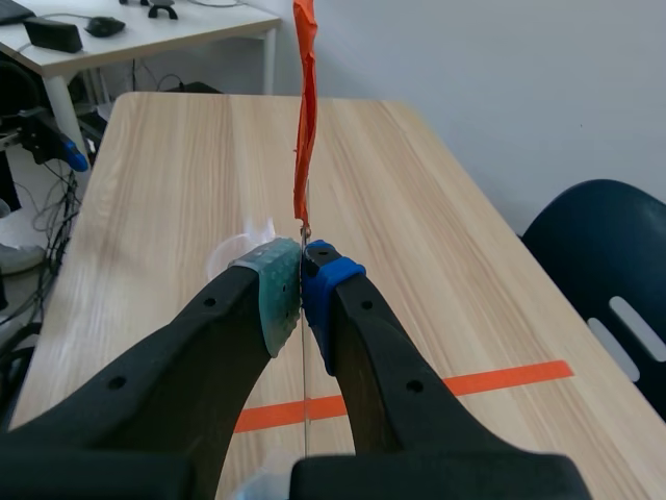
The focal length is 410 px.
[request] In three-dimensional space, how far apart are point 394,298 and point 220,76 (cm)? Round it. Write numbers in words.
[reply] one hundred twenty-nine centimetres
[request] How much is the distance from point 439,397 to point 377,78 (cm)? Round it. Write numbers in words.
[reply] one hundred twenty centimetres
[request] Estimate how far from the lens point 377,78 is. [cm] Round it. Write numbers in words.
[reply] one hundred fifteen centimetres
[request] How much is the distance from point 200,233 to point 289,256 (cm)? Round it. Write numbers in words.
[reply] forty-four centimetres
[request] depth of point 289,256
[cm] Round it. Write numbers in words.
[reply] twelve centimetres
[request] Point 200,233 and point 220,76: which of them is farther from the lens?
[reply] point 220,76
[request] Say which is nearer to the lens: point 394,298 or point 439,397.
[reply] point 439,397
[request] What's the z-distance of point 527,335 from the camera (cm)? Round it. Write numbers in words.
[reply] forty-seven centimetres
